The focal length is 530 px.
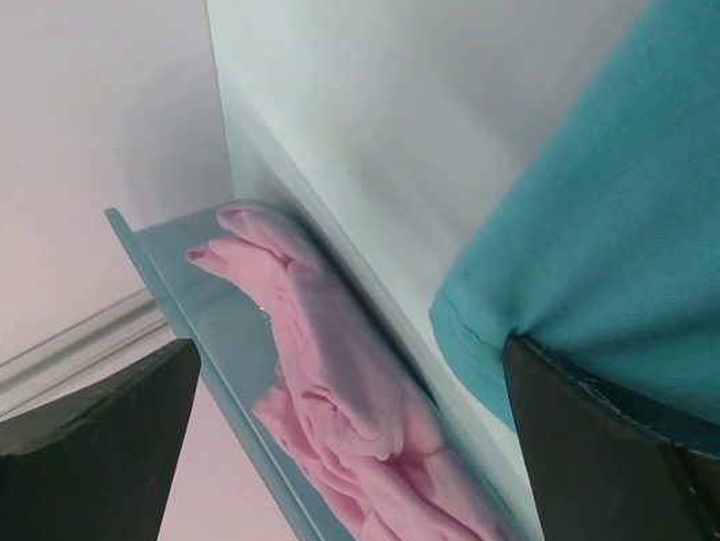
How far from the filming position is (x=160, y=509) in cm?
11.9

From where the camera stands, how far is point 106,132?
0.264 meters

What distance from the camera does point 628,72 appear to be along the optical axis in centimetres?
8.2

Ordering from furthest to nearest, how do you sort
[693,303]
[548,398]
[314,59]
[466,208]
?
[314,59] > [466,208] > [548,398] > [693,303]

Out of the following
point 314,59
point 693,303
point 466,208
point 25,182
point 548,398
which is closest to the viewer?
point 693,303

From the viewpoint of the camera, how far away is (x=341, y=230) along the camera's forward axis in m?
0.231

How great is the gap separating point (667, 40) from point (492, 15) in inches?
1.36

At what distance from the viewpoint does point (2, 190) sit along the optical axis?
0.831 ft

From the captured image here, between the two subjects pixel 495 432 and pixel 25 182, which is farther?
pixel 25 182

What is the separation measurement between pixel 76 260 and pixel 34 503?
301mm

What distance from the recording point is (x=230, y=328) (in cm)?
43.6

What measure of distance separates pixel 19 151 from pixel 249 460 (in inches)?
11.02

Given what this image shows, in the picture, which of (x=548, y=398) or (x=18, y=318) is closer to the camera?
(x=548, y=398)

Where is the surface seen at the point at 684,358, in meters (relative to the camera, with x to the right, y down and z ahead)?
(0.062, 0.017, 0.101)

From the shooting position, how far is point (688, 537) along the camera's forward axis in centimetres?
6.7

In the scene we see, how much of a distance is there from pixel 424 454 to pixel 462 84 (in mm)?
179

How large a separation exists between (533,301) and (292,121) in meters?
0.131

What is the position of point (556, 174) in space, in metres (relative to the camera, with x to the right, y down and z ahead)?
(0.039, -0.019, 0.105)

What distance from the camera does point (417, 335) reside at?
21.7cm

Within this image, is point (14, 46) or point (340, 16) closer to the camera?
point (340, 16)

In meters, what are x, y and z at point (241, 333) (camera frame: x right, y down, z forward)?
(-0.098, 0.052, 0.435)

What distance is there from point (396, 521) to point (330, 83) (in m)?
0.229

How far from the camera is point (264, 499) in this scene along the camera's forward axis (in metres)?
0.409
